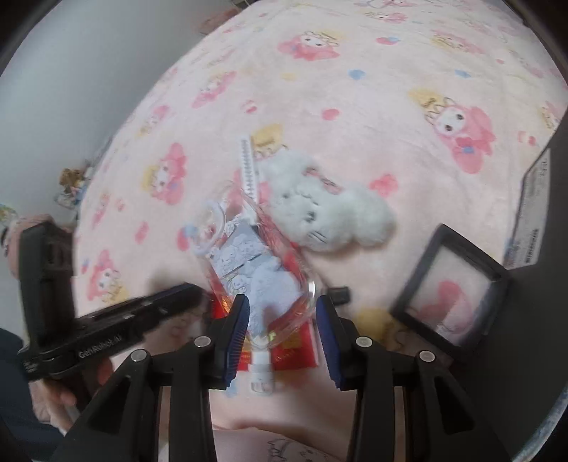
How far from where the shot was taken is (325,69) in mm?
189

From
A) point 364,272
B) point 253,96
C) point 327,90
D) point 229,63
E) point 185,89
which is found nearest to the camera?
point 364,272

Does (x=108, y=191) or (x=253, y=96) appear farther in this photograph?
(x=108, y=191)

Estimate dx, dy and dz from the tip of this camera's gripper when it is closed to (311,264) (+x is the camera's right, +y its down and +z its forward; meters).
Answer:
(0.020, -0.021, 0.026)

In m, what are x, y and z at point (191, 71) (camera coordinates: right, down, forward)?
(-0.213, -0.402, 0.366)

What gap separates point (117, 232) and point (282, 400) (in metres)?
0.318

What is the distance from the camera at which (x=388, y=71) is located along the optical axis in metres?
0.161

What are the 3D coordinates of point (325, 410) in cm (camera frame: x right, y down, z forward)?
(3.1, 11.9, 11.9)

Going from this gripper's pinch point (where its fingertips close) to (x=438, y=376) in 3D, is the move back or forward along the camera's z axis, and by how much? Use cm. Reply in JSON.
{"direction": "back", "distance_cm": 8.1}

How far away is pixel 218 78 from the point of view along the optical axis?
0.266 metres

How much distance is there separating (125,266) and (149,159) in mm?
169

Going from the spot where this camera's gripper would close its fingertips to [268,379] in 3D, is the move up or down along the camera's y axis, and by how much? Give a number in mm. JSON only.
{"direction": "down", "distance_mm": 66}

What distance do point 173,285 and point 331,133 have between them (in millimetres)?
212

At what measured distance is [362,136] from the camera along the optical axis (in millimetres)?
157

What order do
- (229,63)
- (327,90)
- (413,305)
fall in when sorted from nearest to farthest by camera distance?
(413,305)
(327,90)
(229,63)

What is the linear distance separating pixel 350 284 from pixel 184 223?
177mm

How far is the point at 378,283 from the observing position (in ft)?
0.436

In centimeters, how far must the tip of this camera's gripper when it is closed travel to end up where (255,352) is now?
5.0

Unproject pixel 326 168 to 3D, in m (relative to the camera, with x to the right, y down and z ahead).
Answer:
(0.035, -0.058, 0.163)

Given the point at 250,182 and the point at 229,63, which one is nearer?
the point at 250,182

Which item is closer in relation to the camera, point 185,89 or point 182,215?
point 182,215

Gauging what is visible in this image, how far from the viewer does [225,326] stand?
0.084 metres

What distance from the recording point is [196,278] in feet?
0.632

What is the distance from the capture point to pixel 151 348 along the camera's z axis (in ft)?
0.661

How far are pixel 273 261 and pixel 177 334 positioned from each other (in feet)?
0.456

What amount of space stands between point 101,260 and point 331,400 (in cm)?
36.5

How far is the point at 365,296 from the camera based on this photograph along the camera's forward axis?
13.5cm
